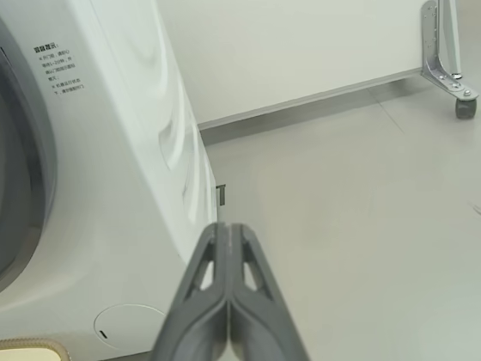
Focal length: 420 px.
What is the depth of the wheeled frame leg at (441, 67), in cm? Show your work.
True size ≈ 24.4 cm
Opposite edges: (421, 23), (465, 118)
Size in the image = √((465 − 421)² + (118 − 23)²) = 105 px
Distance = focal length × true size ÷ size in the image = 420 × 24.4 ÷ 105 = 97.6 cm
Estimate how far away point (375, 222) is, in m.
0.77
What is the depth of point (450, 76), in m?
1.00
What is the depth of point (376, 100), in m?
1.13
